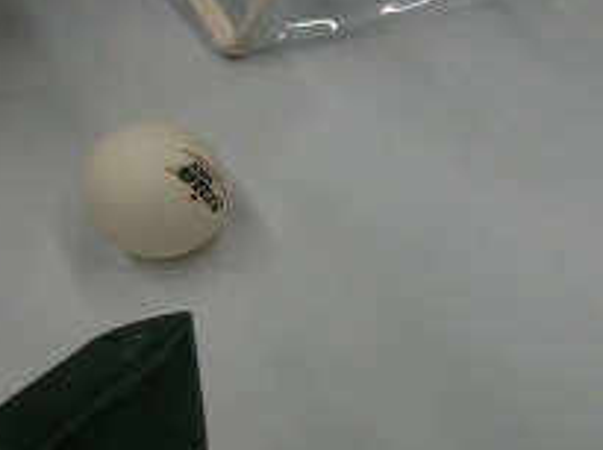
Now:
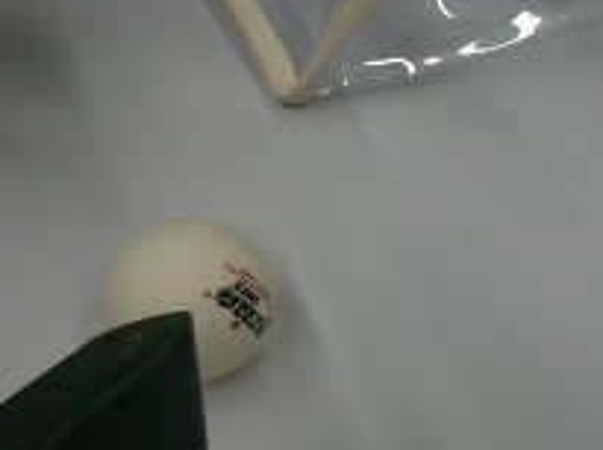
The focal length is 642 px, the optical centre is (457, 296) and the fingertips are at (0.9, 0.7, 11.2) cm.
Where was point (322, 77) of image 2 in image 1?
[257, 33]
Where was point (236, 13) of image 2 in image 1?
out of view
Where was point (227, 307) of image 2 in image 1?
[186, 182]
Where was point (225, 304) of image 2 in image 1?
[184, 179]
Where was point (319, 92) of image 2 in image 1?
[255, 46]
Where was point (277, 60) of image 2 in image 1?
[218, 19]
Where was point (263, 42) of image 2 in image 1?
[204, 5]
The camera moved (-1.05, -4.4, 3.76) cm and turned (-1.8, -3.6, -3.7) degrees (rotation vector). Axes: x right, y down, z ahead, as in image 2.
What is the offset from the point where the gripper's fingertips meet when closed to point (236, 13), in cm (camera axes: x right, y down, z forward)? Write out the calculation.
Same point in image 1: out of view, so can't triangulate
Depth by eye ~ 23.4 cm
Right of the camera = (x - centre x) * depth / focal length = (236 - 457) * 23.4 / 642 = -8.1 cm
Down from the camera = (y - centre y) * depth / focal length = (13 - 296) * 23.4 / 642 = -10.3 cm
Offset = (right, down, depth) - fingertips = (-8.1, -10.3, 23.4) - (0.9, 0.7, 11.2) = (-9.0, -11.0, 12.2) cm
Would closing now pinch that exact spot? no
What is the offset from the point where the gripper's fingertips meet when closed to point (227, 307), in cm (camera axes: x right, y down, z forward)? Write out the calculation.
Same point in image 1: (186, 182)
Lens distortion: small
Without the rotation = (186, 182) rotated by (1.8, 3.6, 3.7) degrees = (239, 148)
Shift in y = 148 - 307 = -159 px
Pixels from centre = 148 - 296 = -148 px
Depth = (focal length * move down - pixels from centre * move ahead) / shift = (642 * (-4.4) - (-148) * 3.76) / (-159) = (-2824.8 - (-556.48)) / (-159) = -2268.32 / (-159) = 14.3 cm
Right of the camera = (x - centre x) * depth / focal length = (227 - 457) * 14.3 / 642 = -5.1 cm
Down from the camera = (y - centre y) * depth / focal length = (307 - 296) * 14.3 / 642 = 0.2 cm
Offset = (right, down, depth) - fingertips = (-5.1, 0.2, 14.3) - (0.9, 0.7, 11.2) = (-6.0, -0.5, 3.1) cm
Would closing now pinch that exact spot? no
